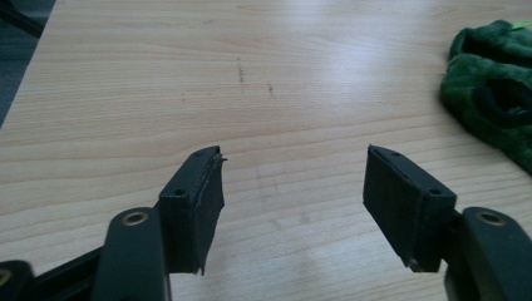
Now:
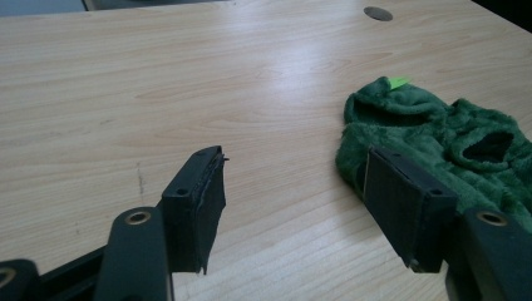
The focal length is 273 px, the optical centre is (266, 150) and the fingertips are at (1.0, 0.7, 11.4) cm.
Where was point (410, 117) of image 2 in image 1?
[528, 60]
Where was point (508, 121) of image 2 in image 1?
out of view
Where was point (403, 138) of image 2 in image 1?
[523, 78]
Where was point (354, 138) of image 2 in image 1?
[465, 68]
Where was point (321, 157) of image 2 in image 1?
[422, 85]
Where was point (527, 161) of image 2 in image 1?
out of view
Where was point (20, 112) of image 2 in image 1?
[136, 3]
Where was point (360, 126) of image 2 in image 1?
[474, 57]
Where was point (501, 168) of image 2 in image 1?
out of view
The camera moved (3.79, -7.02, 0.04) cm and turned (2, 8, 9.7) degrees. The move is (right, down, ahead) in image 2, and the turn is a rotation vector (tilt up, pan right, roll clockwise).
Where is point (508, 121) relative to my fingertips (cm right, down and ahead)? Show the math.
Match in image 1: out of view, so can't triangulate
Estimated depth ≈ 24.7 cm
Right of the camera ≈ 22.2 cm
Down from the camera ≈ -2.7 cm
From the fingertips = (right, down, depth) - fingertips = (22.2, -2.7, 24.7) - (1.0, 0.7, 11.4) = (21.2, -3.4, 13.3) cm
Would the fingertips close on that exact spot? no
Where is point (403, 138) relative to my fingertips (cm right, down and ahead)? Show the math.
Match in image 1: (523, 78)
Lens distortion: small
Corrected for the turn = (523, 78) rotated by (-2, -8, -9.7) degrees = (445, 61)
Parallax in y = 61 - 138 = -77 px
Pixels from centre = 61 - 150 = -89 px
Depth = (focal length · move down - pixels from centre · move ahead) / parallax = (273 · (-7.02) - (-89) · 0.04) / (-77) = (-1916.46 - (-3.56)) / (-77) = -1912.9 / (-77) = 24.8 cm
Right of the camera = (x - centre x) · depth / focal length = (403 - 266) · 24.8 / 273 = 12.4 cm
Down from the camera = (y - centre y) · depth / focal length = (138 - 150) · 24.8 / 273 = -1.1 cm
From the fingertips = (right, down, depth) - fingertips = (12.4, -1.1, 24.8) - (1.0, 0.7, 11.4) = (11.4, -1.8, 13.4) cm
Would the fingertips close on that exact spot? no
